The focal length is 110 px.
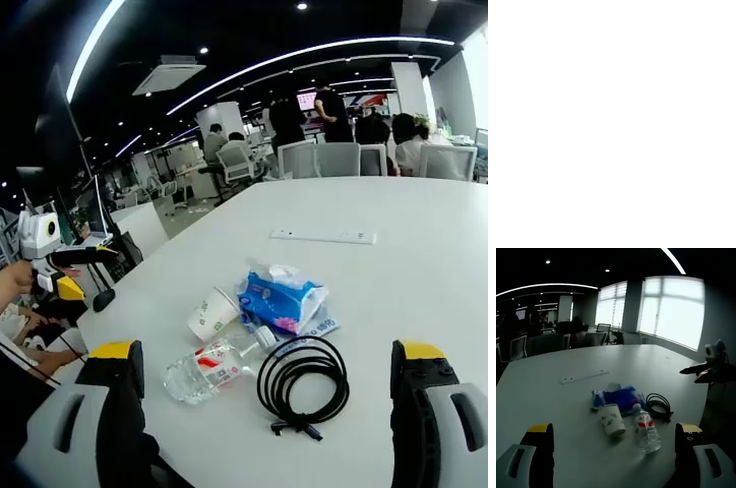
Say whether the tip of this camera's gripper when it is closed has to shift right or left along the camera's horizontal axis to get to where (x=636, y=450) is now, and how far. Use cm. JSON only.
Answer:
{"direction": "right", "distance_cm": 5.1}

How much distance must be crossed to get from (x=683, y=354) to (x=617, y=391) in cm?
221.3

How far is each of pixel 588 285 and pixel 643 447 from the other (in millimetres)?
5340

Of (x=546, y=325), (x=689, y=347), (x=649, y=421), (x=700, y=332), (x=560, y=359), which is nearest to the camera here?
(x=649, y=421)

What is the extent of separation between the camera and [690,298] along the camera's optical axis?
59.20 inches

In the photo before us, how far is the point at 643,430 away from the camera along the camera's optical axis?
0.250m

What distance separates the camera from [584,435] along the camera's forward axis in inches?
10.03

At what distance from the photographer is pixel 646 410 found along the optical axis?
360 mm

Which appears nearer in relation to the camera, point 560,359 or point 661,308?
point 560,359

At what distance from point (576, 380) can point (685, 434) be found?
1.654ft

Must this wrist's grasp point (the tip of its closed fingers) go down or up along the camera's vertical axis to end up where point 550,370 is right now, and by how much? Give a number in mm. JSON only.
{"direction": "up", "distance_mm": 46}

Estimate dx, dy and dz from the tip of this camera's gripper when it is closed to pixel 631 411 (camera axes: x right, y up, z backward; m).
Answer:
(0.051, -0.096, -0.230)

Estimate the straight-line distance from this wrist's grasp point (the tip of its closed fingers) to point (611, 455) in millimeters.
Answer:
189

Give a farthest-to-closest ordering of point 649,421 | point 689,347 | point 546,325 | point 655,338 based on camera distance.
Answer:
1. point 546,325
2. point 655,338
3. point 689,347
4. point 649,421

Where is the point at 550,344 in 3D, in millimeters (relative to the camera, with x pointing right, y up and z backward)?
(-766, 281, -1060)

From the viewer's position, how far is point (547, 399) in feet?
1.193

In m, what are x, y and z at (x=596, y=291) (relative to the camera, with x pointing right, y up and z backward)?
(-0.918, 3.501, -3.904)

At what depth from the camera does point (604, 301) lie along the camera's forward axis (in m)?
3.812

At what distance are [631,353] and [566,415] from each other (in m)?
0.754

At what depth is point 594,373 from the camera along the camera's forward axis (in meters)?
0.576

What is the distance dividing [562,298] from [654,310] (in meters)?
4.392

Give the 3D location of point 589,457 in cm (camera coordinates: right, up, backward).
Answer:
(-7.2, -22.7, -19.5)

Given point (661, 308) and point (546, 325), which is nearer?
point (661, 308)

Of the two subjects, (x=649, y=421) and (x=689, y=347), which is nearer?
(x=649, y=421)

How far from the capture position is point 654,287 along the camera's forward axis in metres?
2.109

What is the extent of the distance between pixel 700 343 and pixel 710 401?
1.215 m

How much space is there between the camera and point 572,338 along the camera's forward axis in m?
1.371
